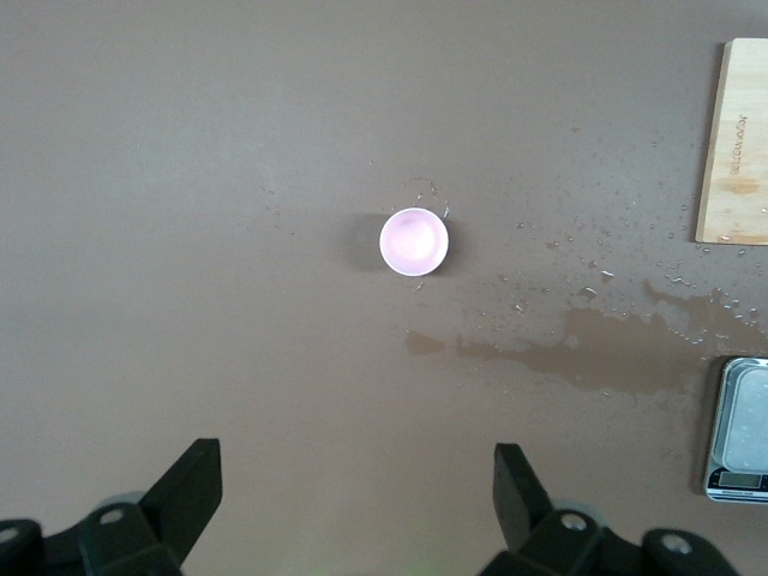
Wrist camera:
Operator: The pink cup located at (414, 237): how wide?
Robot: around 8.0cm
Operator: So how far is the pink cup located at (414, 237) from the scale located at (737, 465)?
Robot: around 52.0cm
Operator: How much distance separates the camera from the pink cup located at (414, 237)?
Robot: around 55.5cm
